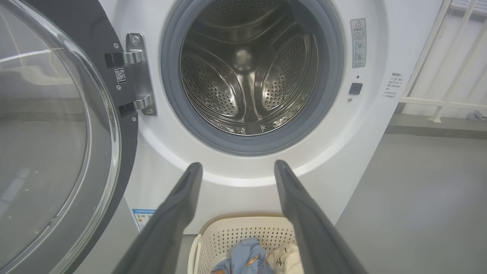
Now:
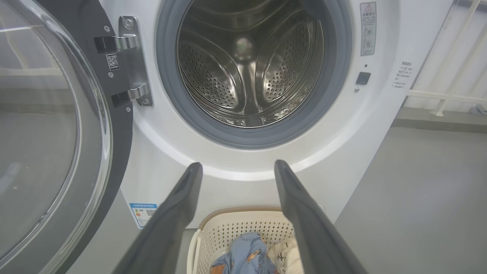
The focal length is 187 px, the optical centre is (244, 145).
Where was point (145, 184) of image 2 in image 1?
[148, 190]
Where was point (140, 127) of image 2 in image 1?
[144, 135]
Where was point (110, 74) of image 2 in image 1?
[118, 87]
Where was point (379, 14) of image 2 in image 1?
[369, 29]
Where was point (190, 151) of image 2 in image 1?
[191, 158]
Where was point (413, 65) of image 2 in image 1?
[402, 76]
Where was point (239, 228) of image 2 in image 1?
[239, 234]
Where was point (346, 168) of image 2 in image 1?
[342, 174]
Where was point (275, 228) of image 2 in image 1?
[274, 234]
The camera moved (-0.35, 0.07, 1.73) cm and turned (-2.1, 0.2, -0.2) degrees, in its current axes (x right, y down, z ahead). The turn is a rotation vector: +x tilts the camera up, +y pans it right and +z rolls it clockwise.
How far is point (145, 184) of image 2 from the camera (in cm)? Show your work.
In image 1: (148, 190)
Lens distortion: small
With the camera's turn undone = (148, 190) rotated by (2.1, -0.2, 0.2) degrees = (148, 183)
Shift in x = 148 - 145 = 3 px, too small to triangulate
Estimated depth ≈ 44.4 cm
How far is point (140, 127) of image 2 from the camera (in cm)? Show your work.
In image 1: (144, 135)
Lens distortion: small
With the camera's turn undone = (144, 135) rotated by (2.1, -0.2, 0.2) degrees = (143, 128)
Shift in x = 143 - 140 = 3 px, too small to triangulate
Estimated depth ≈ 36.7 cm
